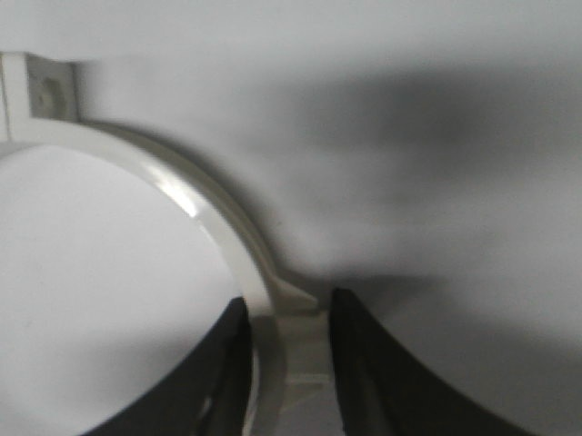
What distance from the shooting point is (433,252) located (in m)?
0.116

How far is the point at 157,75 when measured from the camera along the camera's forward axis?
0.377ft

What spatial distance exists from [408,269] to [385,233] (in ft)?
0.037

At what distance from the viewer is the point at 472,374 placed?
11.9 cm

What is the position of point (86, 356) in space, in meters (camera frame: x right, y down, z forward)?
(-0.057, 0.042, 0.128)

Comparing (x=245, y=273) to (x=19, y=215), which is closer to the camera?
(x=245, y=273)

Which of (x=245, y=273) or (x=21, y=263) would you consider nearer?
(x=245, y=273)

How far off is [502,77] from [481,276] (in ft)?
0.163

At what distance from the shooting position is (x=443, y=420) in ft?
0.205

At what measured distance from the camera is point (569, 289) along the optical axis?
11.4 cm

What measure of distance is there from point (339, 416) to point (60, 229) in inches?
3.63

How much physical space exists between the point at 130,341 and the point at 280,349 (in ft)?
0.155

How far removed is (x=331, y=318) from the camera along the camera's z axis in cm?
11.2

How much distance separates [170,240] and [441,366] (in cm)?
8.0

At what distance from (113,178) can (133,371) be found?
55mm

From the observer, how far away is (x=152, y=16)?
0.113m

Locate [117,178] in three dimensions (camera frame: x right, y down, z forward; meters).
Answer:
(-0.046, -0.008, 0.120)

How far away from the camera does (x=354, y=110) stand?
0.113m

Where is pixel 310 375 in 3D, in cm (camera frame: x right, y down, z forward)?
(0.6, 4.2, 11.2)

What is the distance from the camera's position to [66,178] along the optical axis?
12.2 cm

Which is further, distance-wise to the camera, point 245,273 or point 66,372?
point 66,372
